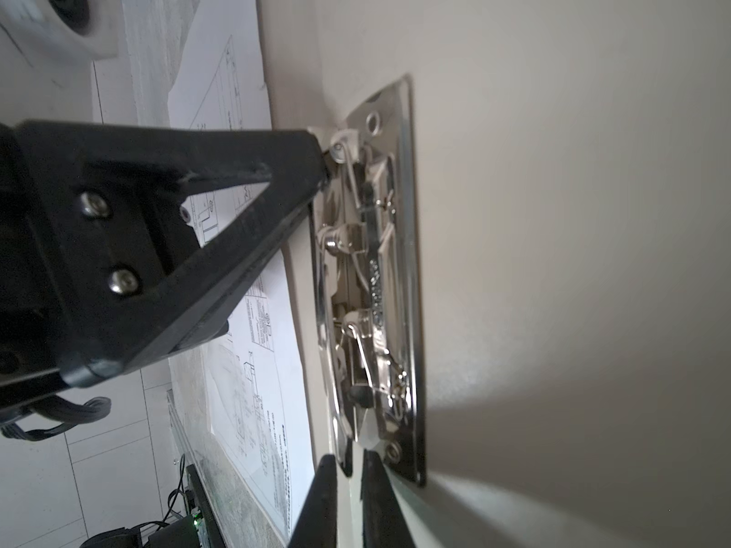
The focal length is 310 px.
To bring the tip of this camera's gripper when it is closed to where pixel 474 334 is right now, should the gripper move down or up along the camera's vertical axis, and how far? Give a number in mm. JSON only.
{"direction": "up", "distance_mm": 43}

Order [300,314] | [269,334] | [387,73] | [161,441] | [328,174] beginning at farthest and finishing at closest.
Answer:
[161,441] → [269,334] → [300,314] → [328,174] → [387,73]

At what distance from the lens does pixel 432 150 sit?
71 mm

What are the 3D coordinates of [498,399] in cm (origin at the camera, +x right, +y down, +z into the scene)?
(3.0, 2.6, 6.9)

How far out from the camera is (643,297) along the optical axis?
0.048 meters

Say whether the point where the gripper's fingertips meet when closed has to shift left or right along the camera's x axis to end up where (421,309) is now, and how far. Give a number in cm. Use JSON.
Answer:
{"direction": "right", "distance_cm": 2.0}

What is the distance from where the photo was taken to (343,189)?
0.318 feet

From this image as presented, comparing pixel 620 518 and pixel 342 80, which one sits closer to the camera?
pixel 620 518

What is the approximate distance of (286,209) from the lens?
9.8 centimetres

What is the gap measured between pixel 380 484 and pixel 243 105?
159 mm

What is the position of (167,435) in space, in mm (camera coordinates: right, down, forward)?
(-426, 326, 622)

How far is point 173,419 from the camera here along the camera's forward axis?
22.62 inches

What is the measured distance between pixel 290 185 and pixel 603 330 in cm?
8.5

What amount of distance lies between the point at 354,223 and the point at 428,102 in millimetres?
37

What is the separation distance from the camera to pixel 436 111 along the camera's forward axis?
0.069 m

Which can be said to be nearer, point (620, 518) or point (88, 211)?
point (620, 518)

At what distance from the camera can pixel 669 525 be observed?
50 mm

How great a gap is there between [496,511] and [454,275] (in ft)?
0.181

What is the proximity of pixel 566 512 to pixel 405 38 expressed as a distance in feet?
0.331

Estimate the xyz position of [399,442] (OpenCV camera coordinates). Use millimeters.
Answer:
(10, 48, 90)

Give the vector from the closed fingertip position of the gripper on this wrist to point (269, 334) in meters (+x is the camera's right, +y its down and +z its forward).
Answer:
(-0.047, -0.024, 0.074)

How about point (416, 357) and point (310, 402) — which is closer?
point (416, 357)

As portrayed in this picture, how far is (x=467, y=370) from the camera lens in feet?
0.239

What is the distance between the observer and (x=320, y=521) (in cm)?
6.3

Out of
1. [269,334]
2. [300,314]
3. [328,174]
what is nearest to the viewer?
[328,174]

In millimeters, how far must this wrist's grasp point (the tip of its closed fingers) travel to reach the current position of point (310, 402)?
53

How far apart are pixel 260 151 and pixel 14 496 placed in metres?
0.805
